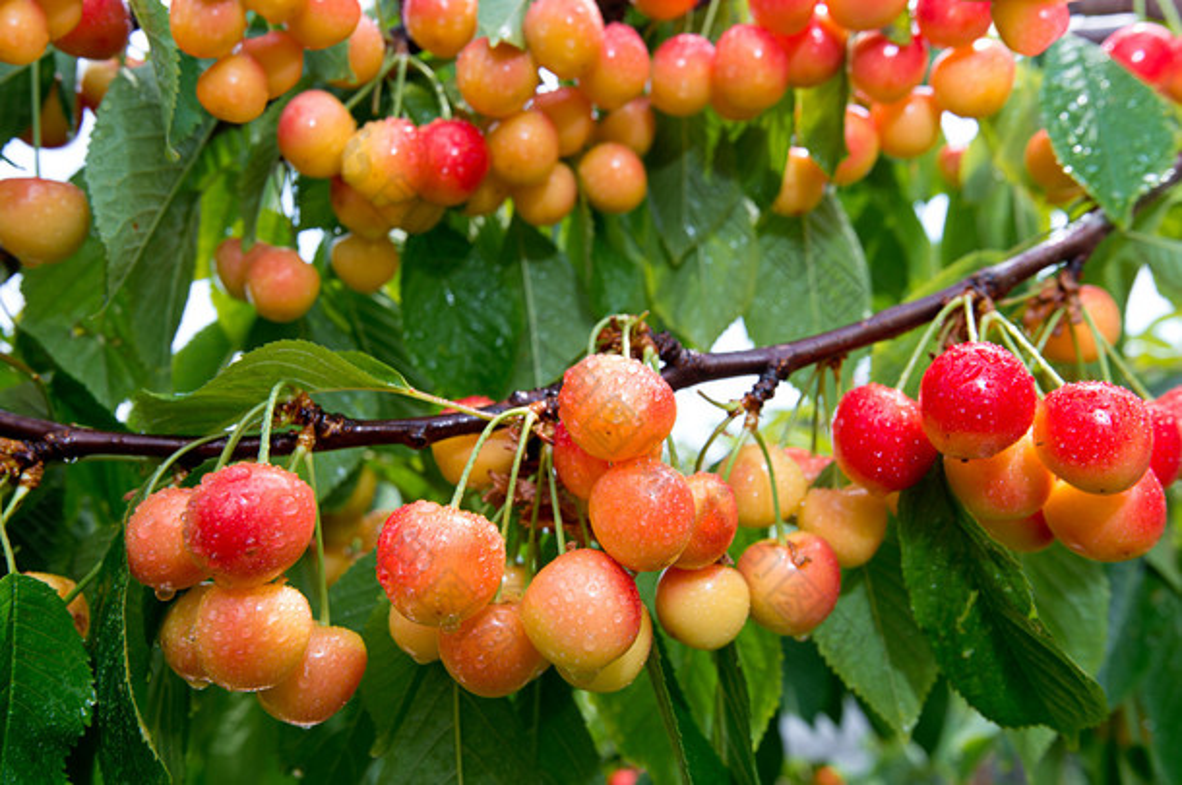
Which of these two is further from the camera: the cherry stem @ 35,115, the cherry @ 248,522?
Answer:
cherry stem
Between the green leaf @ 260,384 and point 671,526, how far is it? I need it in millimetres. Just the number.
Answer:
82
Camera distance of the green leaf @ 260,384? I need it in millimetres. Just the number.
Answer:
267
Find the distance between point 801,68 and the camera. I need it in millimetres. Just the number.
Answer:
344
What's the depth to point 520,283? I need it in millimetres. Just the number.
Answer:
377
